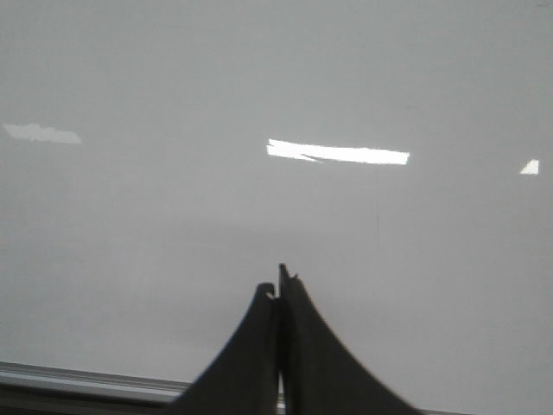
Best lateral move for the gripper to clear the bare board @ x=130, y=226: right.
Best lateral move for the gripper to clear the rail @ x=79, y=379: right.
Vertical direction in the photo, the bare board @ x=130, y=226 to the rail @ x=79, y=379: down.
